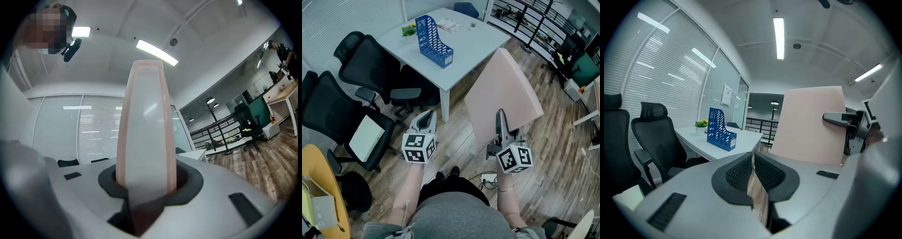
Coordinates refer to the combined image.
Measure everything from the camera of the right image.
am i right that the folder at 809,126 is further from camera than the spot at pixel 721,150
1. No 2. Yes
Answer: 1.
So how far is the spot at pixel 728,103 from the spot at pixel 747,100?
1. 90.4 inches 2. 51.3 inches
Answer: 2.
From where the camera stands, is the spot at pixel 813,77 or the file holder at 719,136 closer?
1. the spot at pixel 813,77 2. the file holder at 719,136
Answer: 2.
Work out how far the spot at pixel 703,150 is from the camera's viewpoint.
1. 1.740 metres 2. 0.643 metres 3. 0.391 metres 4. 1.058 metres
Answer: 3.
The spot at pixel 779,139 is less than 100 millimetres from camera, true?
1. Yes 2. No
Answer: 2.
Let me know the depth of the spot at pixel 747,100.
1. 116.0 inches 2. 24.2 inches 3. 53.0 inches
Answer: 1.
